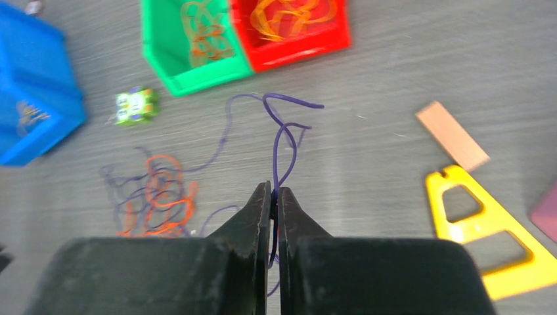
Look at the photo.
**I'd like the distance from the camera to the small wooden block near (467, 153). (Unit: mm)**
About 281 mm.

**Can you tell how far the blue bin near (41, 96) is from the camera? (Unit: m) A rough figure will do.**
About 0.41 m.

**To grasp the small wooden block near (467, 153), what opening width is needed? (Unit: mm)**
About 25 mm.

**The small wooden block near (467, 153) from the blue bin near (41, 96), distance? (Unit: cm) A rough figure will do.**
About 56 cm.

